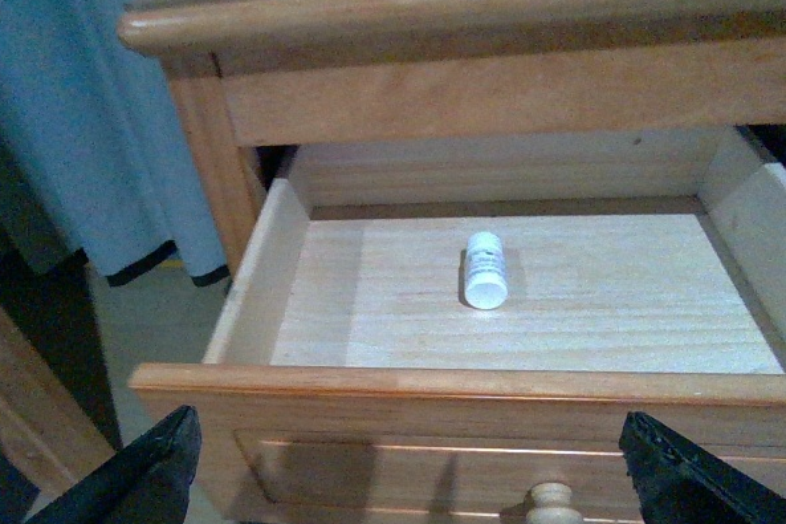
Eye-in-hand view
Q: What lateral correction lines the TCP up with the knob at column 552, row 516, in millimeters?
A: Maybe 78 mm to the right.
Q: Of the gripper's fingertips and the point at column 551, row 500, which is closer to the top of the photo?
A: The gripper's fingertips are nearer the top of the photo than the point at column 551, row 500.
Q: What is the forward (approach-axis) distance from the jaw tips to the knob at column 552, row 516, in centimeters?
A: 8 cm ahead.
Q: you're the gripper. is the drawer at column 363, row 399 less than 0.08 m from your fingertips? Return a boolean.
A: false
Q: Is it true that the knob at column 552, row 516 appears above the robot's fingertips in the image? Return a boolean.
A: False.
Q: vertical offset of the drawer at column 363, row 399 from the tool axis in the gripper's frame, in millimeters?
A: It's 66 mm down in the gripper's frame.
